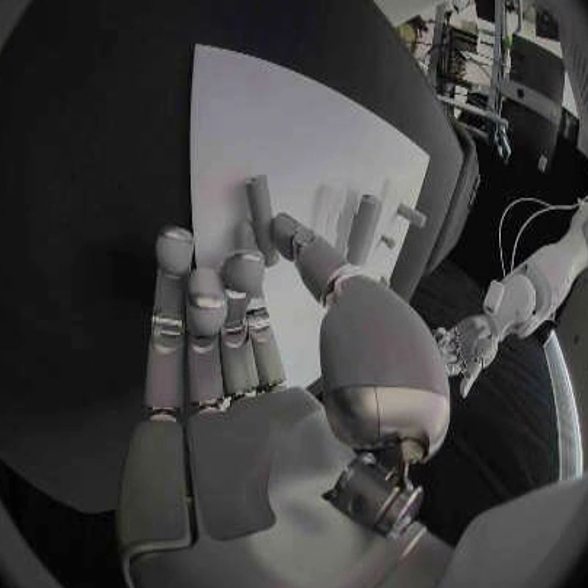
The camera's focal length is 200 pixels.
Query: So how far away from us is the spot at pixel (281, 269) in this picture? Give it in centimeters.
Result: From the lens, the spot at pixel (281, 269) is about 19 cm away.
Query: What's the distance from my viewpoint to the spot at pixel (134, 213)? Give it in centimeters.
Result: The spot at pixel (134, 213) has a depth from the camera of 9 cm.
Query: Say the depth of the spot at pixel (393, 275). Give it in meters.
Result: Measured from the camera, the spot at pixel (393, 275) is 0.43 m away.
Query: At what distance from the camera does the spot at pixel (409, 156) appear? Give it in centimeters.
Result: From where the picture was taken, the spot at pixel (409, 156) is about 24 cm away.
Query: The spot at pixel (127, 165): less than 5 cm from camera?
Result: no
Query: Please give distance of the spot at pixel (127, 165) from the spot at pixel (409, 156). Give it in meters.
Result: The real-world distance between the spot at pixel (127, 165) and the spot at pixel (409, 156) is approximately 0.34 m.
